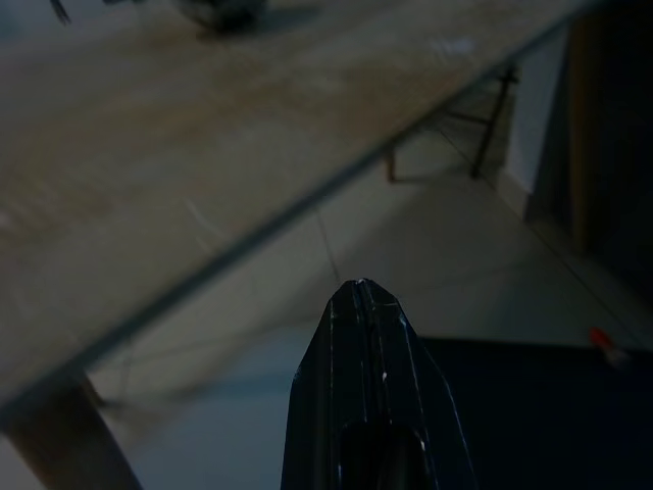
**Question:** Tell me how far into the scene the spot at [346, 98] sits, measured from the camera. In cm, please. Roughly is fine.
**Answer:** 23

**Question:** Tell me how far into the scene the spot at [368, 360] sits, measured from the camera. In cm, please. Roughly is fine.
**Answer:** 7

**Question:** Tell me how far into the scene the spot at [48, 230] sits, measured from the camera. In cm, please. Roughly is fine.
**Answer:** 18

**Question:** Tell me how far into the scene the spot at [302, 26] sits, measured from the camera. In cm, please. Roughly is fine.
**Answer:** 37

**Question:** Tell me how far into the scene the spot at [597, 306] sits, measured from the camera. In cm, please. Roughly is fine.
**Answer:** 94

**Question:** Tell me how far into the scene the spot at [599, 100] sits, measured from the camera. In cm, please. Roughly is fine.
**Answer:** 81

